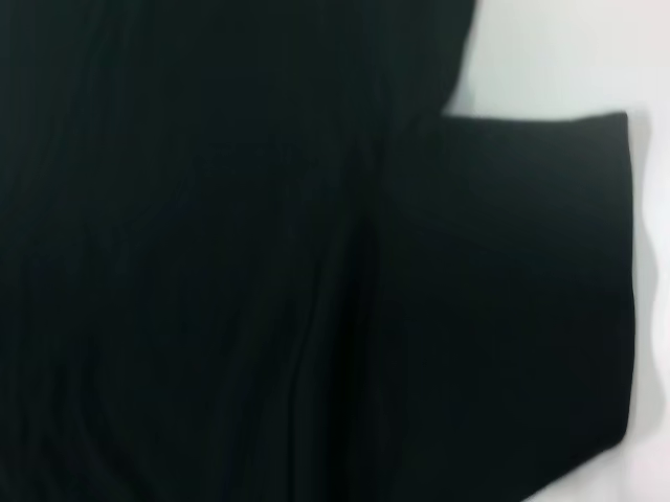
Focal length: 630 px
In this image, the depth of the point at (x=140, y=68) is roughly 38.6 cm.
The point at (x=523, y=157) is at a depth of 25.7 cm.
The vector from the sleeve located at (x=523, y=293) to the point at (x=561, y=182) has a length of 4.6 cm.
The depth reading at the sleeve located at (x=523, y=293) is 24.2 cm.
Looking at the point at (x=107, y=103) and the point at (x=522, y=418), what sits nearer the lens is the point at (x=522, y=418).
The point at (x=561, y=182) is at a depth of 24.7 cm.
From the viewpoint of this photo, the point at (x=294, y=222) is 29.8 cm away.
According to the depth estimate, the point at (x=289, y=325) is 28.3 cm from the camera.
